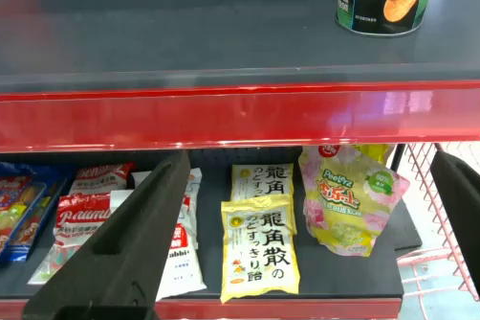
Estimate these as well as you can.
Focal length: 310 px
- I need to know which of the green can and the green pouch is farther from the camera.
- The green pouch
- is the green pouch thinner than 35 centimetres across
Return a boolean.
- True
